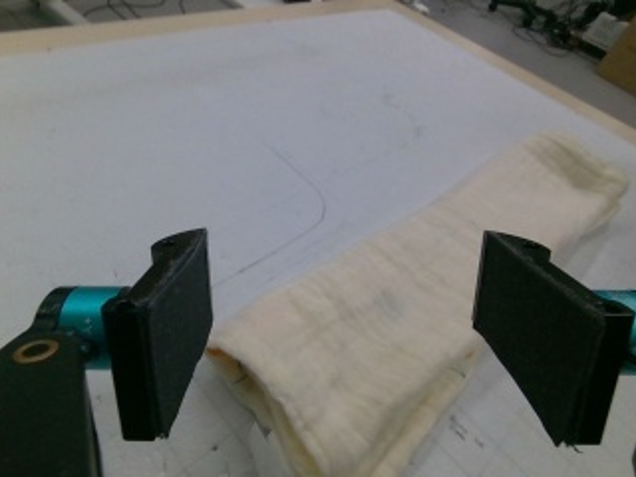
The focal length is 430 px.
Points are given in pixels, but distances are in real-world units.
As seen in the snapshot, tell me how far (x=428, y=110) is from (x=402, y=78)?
0.053 meters

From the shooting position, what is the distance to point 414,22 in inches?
20.57

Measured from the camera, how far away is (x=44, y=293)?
174mm

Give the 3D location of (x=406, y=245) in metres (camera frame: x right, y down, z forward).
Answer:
(0.044, 0.003, 0.216)

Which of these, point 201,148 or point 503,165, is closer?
point 201,148

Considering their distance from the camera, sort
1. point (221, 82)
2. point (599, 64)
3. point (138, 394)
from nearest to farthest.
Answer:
point (138, 394) < point (221, 82) < point (599, 64)

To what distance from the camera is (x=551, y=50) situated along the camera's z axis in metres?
2.919

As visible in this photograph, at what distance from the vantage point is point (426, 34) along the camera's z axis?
0.502 meters

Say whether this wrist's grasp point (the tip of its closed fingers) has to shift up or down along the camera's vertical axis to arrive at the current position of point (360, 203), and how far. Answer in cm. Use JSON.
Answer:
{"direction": "up", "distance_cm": 2.9}

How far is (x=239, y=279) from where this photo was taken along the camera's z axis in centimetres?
20.3

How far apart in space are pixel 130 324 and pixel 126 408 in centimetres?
1.3

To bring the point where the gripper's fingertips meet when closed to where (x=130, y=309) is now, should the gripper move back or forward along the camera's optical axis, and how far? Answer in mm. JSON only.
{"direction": "back", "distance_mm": 51}

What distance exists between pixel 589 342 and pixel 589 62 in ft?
11.697

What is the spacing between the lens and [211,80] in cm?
32.0

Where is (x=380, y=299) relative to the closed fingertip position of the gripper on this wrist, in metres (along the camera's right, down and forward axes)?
(0.022, 0.019, 0.079)

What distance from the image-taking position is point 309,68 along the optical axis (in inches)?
14.59

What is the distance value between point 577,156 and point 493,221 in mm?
114

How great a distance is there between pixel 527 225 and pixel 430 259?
72 mm

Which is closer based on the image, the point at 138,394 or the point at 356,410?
the point at 138,394

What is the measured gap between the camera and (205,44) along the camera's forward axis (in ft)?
1.171

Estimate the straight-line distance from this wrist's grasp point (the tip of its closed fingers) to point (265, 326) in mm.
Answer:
62

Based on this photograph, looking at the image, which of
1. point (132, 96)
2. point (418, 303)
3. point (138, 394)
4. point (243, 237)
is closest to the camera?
point (138, 394)

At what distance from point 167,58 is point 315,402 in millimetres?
289

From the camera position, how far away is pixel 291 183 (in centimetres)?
26.0

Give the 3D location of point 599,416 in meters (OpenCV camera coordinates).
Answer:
(0.043, 0.027, 0.067)

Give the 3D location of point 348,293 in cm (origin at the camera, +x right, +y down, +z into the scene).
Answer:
(1.3, 2.4, 19.1)
